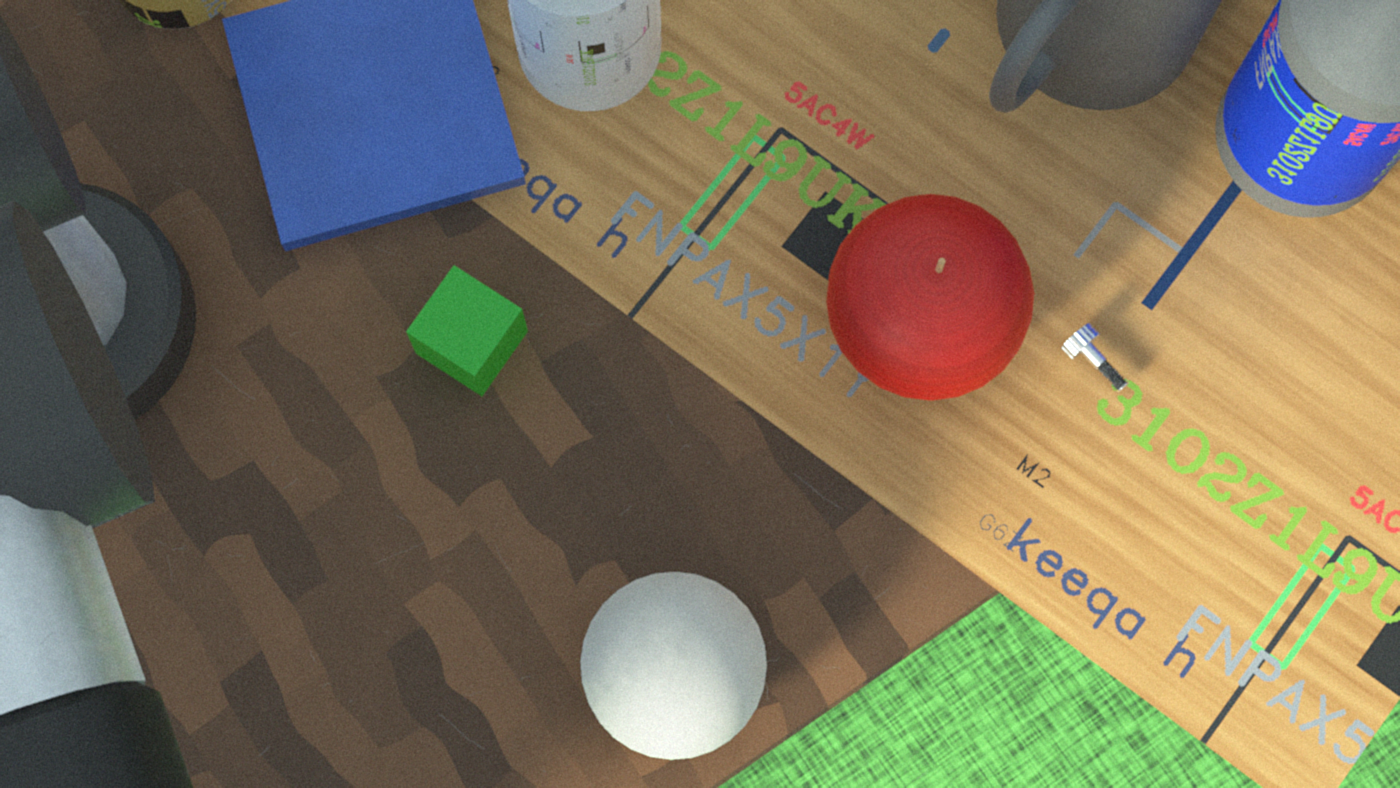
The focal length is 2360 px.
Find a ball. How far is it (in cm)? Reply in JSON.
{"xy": [673, 665], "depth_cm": 81.3}
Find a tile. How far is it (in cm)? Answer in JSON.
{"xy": [370, 111], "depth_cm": 92.3}
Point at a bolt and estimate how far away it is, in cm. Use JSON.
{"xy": [1093, 355], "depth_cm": 89.8}
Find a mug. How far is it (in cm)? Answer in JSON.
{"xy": [1095, 49], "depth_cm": 87.7}
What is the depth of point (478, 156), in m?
0.919
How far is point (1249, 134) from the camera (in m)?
0.888
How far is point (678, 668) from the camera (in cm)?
81.3
